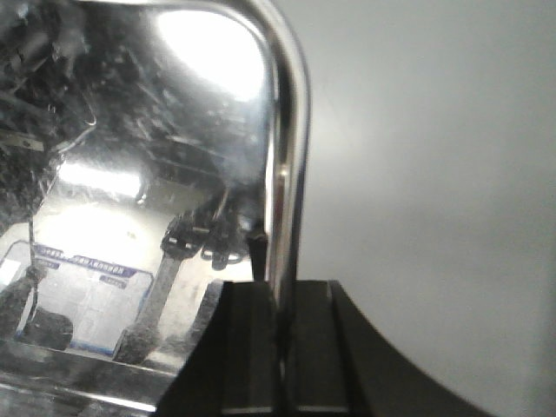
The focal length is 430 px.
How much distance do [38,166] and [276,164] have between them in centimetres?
9.3

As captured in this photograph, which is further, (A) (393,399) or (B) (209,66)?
(B) (209,66)

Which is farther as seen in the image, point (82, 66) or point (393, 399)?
point (82, 66)

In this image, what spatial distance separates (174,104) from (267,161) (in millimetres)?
42

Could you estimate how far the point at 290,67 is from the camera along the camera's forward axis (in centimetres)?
38.1

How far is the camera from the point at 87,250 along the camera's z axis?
18.2 centimetres

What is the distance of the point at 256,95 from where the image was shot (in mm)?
159

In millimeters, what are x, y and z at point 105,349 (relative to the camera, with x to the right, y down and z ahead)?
(-75, 68, 190)

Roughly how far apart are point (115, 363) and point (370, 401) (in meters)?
0.159

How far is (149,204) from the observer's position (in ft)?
0.583

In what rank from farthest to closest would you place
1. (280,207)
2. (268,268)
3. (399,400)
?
1. (280,207)
2. (268,268)
3. (399,400)

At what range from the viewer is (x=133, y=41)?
157 millimetres

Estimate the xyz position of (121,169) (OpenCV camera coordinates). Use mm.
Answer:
(-63, -10, 173)

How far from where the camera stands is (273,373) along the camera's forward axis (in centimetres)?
8.3

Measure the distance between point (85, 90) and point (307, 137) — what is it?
12.13 inches

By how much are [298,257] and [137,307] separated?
32.9 centimetres

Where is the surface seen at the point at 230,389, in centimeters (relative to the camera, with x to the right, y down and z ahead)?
(-0.8, 3.5, 7.8)

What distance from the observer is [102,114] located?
16.8 centimetres

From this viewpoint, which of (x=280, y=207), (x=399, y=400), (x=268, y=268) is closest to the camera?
(x=399, y=400)

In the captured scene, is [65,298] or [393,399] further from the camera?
[65,298]

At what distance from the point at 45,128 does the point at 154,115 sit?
4.2 cm

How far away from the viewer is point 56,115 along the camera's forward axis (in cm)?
16.7

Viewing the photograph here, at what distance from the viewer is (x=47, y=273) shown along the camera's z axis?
0.183 metres
